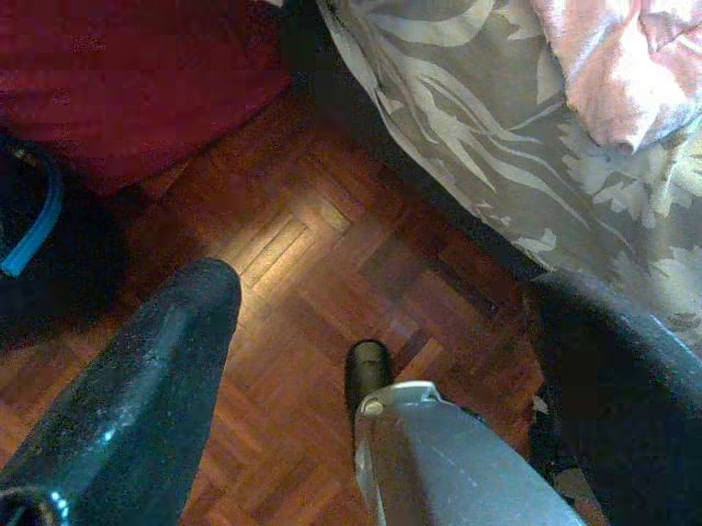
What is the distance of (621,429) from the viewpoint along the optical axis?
0.231ft

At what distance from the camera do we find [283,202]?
0.648 m

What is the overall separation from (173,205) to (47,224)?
0.815 feet

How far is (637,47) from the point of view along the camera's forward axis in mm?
220

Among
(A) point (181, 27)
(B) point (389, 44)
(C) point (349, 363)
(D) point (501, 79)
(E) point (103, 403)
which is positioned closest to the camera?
(E) point (103, 403)

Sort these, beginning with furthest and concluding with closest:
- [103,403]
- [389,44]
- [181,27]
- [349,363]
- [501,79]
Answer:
[349,363]
[181,27]
[389,44]
[501,79]
[103,403]

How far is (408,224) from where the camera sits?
0.643m

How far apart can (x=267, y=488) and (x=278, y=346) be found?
0.657 feet

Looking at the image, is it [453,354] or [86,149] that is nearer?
[86,149]

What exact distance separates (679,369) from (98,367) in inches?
3.24

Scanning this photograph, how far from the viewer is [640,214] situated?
0.957 ft

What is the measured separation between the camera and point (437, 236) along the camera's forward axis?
2.104ft

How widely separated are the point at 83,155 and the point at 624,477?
581 millimetres

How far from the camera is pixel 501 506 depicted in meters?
0.148

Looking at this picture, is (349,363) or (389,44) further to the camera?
(349,363)

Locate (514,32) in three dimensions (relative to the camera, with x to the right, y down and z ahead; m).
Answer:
(0.094, -0.134, 0.254)

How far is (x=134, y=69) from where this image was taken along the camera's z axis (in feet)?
1.478

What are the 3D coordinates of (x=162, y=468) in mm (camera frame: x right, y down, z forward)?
(-27, 29, 64)

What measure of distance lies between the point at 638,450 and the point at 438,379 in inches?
23.41

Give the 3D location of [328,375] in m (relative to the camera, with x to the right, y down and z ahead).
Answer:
(-0.033, 0.158, 0.639)

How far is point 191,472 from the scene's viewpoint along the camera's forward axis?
74mm

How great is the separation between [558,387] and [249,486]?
2.119 ft

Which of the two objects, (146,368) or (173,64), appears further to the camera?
(173,64)
